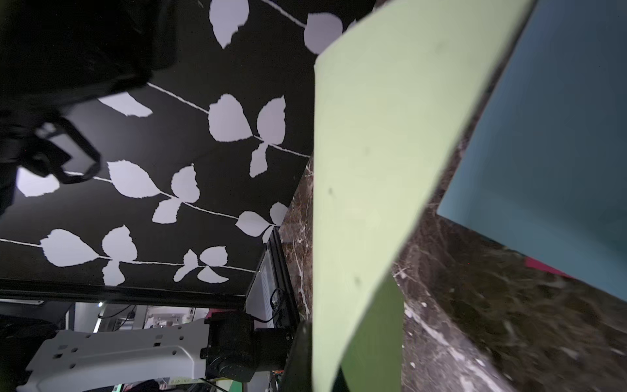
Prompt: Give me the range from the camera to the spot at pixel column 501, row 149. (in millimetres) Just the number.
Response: 184

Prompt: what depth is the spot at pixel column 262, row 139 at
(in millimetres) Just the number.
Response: 534

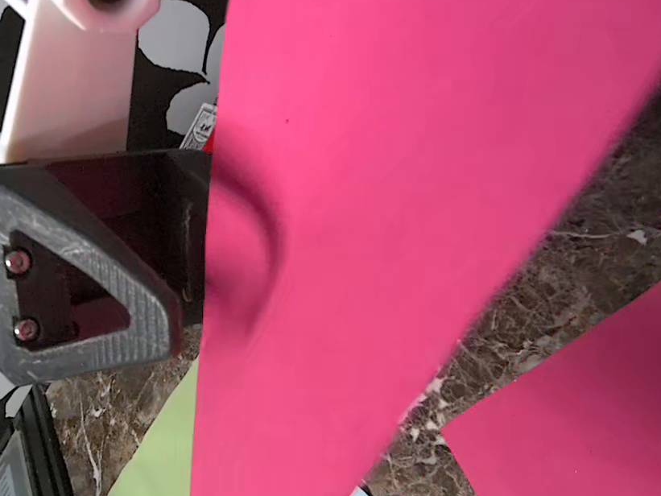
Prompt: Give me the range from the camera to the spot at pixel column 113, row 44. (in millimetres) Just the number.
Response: 163

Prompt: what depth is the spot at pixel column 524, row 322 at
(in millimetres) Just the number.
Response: 335

